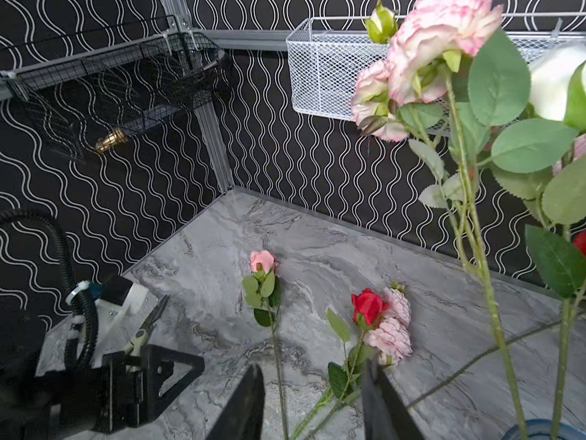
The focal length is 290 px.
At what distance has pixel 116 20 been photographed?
0.606 m

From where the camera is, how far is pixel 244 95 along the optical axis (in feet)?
2.429

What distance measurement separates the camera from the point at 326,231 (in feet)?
2.360

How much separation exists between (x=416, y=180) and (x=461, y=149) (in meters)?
0.432

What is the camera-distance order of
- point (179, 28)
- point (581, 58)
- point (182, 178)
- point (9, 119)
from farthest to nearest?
point (182, 178) → point (179, 28) → point (9, 119) → point (581, 58)

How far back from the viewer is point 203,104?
30.83 inches

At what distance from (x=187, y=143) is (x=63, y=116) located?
283mm

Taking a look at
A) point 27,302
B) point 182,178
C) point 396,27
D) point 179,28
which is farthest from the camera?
point 182,178

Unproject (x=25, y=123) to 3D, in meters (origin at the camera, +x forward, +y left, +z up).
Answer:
(0.534, 0.466, 0.159)

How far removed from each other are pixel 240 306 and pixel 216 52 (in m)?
0.534

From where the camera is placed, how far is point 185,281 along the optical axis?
654 mm

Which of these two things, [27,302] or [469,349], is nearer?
[469,349]

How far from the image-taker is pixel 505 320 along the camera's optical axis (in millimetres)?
491

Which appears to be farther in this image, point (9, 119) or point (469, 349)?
point (9, 119)

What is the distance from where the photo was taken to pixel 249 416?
7.3cm

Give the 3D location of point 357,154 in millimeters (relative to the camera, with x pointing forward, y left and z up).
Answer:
(648, -149, 142)

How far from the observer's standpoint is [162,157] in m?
0.769

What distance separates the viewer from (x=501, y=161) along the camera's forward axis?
0.174 meters

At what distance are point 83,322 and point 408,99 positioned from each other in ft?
1.212

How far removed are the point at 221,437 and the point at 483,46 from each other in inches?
8.06

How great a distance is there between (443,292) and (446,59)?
1.580 feet

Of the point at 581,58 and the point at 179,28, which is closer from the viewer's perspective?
the point at 581,58

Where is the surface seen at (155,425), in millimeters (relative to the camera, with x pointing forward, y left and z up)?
(452, 204, -289)
